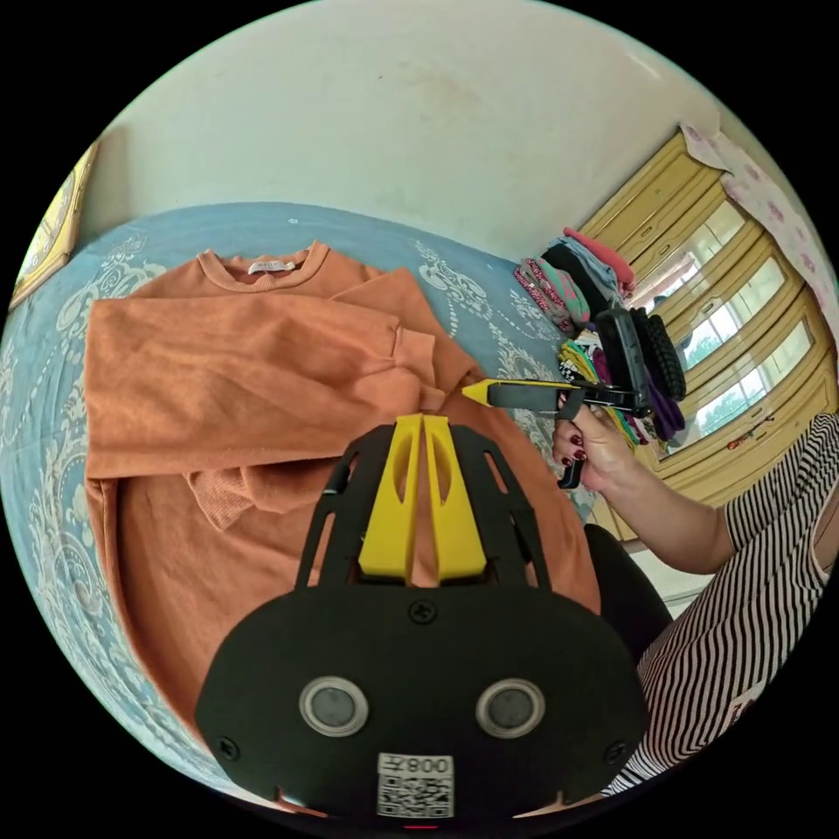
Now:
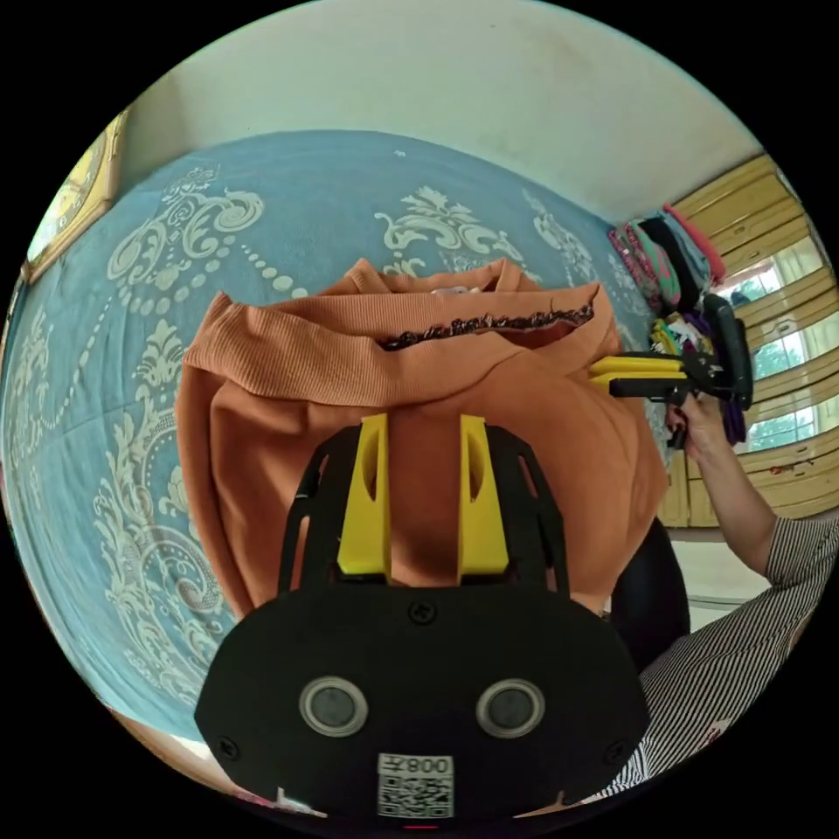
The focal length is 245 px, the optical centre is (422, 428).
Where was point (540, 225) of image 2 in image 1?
[426, 271]
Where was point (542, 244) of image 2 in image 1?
[429, 286]
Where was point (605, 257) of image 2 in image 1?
[505, 292]
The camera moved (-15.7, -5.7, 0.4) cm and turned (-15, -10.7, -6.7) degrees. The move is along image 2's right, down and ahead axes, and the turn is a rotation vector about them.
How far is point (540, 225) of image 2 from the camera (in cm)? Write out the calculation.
Match in image 1: (426, 271)
Lens distortion: too large to triangulate
Depth by eye ~ 54.5 cm
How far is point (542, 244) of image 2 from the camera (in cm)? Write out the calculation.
Match in image 1: (429, 286)
Lens distortion: too large to triangulate
Depth by eye ~ 51.2 cm
